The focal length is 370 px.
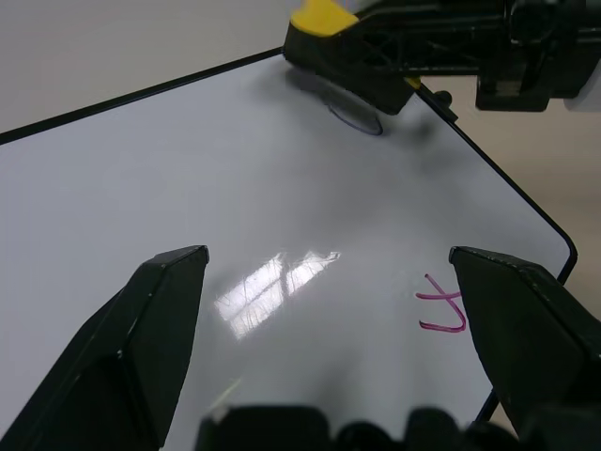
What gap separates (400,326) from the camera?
0.152 m

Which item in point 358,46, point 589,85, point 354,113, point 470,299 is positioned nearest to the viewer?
point 470,299

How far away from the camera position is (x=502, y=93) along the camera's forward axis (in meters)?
0.149

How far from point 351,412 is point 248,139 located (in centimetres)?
12.5

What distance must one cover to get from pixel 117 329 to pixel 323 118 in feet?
0.536

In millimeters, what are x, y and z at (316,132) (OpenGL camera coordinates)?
(9, 50, -194)

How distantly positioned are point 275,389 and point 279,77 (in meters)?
0.160

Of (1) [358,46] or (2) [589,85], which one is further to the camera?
(1) [358,46]

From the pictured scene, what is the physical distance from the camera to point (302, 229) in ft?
0.530

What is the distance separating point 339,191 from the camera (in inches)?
7.04

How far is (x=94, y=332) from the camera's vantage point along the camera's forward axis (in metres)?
0.063

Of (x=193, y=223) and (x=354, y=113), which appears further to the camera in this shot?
(x=354, y=113)

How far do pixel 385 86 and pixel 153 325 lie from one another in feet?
0.487

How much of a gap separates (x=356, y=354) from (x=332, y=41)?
13.3cm

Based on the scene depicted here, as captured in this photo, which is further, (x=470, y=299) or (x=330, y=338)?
(x=330, y=338)

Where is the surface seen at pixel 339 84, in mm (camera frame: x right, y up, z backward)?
(20, 71, -182)

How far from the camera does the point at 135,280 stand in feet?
0.242

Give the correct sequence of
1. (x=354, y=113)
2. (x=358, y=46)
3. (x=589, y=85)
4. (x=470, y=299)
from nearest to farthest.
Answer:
(x=470, y=299)
(x=589, y=85)
(x=358, y=46)
(x=354, y=113)

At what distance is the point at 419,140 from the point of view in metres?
0.217

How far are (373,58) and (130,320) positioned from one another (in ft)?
0.476

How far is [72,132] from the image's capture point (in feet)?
0.491

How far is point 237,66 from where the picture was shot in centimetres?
20.1

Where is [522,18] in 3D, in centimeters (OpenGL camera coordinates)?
(7.8, 7.3, -12.7)
